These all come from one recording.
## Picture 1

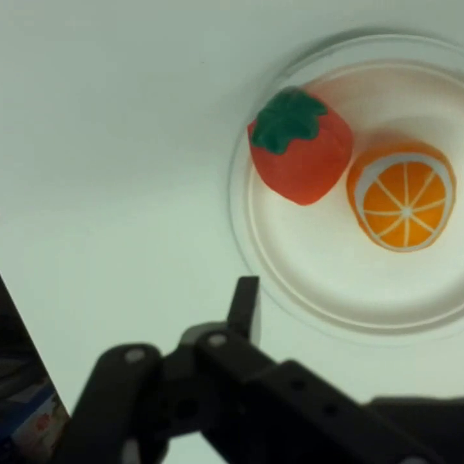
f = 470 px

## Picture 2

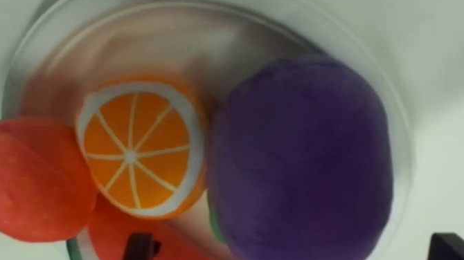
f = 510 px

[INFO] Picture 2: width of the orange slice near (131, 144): 0.046 m
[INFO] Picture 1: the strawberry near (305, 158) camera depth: 0.228 m
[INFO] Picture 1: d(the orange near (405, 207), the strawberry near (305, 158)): 0.054 m
